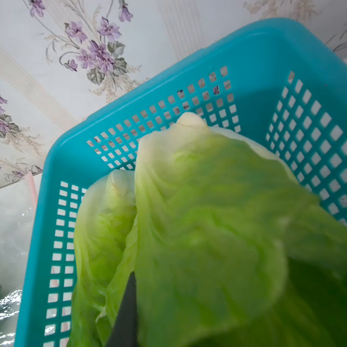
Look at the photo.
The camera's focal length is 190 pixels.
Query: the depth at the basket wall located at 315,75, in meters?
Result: 0.138 meters
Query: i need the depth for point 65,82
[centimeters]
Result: 28.0 centimeters
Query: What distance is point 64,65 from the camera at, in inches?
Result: 10.2 inches
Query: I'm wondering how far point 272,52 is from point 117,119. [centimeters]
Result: 14.2 centimeters
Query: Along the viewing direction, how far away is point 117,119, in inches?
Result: 7.7 inches
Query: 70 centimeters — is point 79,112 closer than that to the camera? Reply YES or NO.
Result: YES
